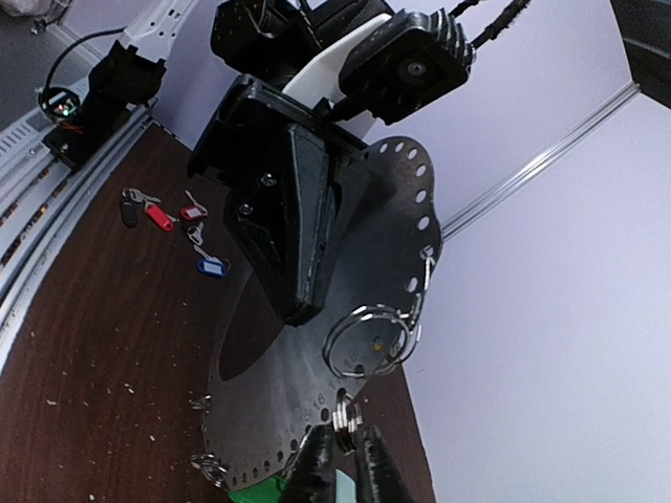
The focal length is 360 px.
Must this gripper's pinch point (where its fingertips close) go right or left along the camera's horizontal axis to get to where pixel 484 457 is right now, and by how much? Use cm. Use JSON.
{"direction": "right", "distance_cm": 26.6}

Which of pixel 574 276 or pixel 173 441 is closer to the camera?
pixel 173 441

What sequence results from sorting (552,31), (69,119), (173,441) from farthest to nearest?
(552,31), (69,119), (173,441)

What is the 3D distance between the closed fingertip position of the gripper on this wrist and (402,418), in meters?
0.63

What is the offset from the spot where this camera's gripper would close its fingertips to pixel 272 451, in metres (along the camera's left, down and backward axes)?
(0.027, 0.021, -0.025)

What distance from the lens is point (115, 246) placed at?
0.37 metres

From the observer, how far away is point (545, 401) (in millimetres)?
530

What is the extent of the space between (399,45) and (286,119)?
0.196 feet

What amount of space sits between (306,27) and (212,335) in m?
0.36

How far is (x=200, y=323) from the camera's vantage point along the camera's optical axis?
0.41 metres

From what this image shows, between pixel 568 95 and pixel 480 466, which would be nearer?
pixel 480 466

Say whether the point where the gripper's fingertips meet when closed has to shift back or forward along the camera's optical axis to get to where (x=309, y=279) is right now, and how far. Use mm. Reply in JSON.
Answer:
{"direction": "forward", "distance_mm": 39}

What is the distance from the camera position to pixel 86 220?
1.136 ft

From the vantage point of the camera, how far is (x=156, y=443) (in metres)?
0.27

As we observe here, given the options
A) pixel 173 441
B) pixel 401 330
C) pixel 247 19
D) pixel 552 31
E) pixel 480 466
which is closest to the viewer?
pixel 401 330

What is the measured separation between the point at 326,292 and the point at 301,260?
15 millimetres

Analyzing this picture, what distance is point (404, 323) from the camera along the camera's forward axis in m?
0.10

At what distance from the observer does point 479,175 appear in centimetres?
82.4

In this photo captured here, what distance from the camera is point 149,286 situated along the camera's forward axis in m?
0.38

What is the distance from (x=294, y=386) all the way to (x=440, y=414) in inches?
25.58

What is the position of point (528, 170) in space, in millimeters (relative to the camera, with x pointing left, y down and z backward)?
(-485, -202, -812)

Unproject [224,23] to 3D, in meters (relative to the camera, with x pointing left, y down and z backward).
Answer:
(0.091, -0.179, -0.234)

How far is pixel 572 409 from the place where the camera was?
48.7 cm

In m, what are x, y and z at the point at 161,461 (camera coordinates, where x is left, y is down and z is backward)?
(0.167, 0.199, -0.264)

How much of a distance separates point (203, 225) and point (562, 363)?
0.67m

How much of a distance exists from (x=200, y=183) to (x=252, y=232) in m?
0.47

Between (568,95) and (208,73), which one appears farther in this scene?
(568,95)
